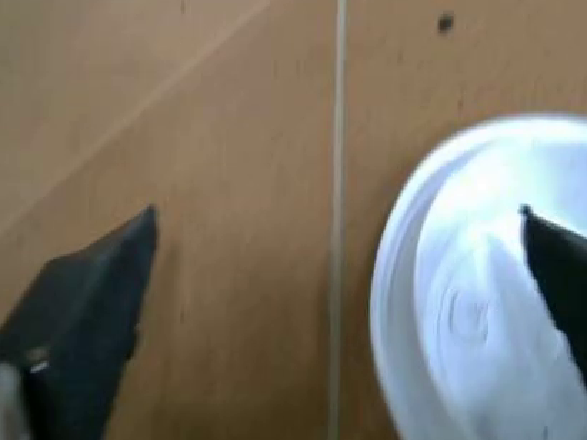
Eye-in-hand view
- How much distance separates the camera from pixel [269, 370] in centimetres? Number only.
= 14.6
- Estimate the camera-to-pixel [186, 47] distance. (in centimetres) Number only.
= 21.4
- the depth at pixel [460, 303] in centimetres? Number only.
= 13.6
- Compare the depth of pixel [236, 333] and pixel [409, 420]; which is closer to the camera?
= pixel [409, 420]
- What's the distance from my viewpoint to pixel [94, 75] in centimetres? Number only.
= 21.5
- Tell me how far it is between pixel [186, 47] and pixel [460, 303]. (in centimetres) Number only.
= 14.7
